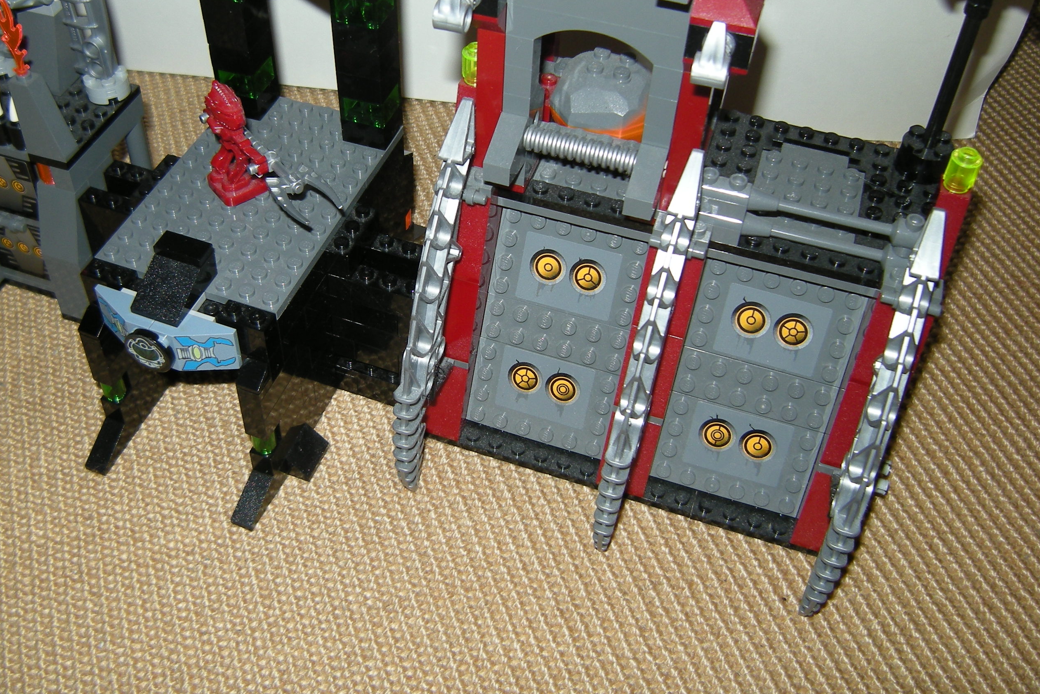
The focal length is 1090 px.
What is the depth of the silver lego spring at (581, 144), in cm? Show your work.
Edges: (523, 134), (636, 159)
Physical size ≈ 3.3 cm
Size in pixels = √((636 − 523)² + (159 − 134)²) = 116 px
Depth = focal length × physical size / size in pixels = 1090 × 3.3 / 116 = 31.0 cm
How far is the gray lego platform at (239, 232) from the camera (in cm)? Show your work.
Edges: (98, 258), (399, 135)
Physical size ≈ 10.8 cm
Size in pixels = √((399 − 98)² + (258 − 135)²) = 325 px
Depth = focal length × physical size / size in pixels = 1090 × 10.8 / 325 = 36.2 cm
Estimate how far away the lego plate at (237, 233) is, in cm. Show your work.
Edges: (98, 256), (398, 134)
Physical size ≈ 10.8 cm
Size in pixels = √((398 − 98)² + (256 − 134)²) = 324 px
Depth = focal length × physical size / size in pixels = 1090 × 10.8 / 324 = 36.3 cm
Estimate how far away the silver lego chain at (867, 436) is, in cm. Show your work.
Edges: (946, 217), (803, 614)
Physical size ≈ 11.5 cm
Size in pixels = √((946 − 803)² + (614 − 217)²) = 422 px
Depth = focal length × physical size / size in pixels = 1090 × 11.5 / 422 = 29.7 cm
